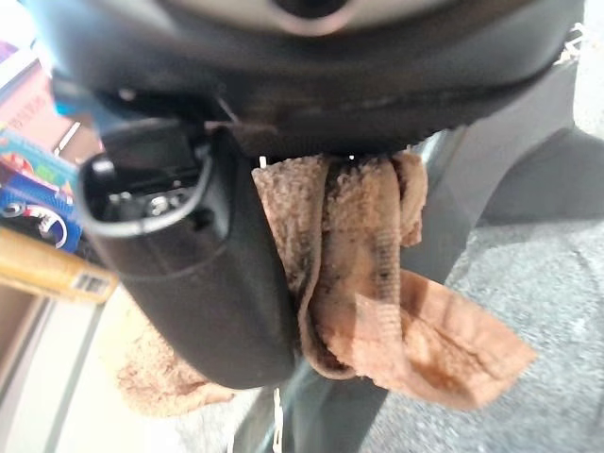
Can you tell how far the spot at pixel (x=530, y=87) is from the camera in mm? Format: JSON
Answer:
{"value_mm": 54}
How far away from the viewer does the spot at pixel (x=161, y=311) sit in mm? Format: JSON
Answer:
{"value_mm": 63}
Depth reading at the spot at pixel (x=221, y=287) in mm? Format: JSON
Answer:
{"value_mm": 61}
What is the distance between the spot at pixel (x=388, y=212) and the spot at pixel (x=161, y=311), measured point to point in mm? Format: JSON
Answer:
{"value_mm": 57}
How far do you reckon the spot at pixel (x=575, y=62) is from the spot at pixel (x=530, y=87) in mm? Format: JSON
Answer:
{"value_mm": 182}
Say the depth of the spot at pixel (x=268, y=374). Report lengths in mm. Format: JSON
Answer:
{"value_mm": 78}
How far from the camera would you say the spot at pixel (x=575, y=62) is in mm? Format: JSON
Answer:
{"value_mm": 167}
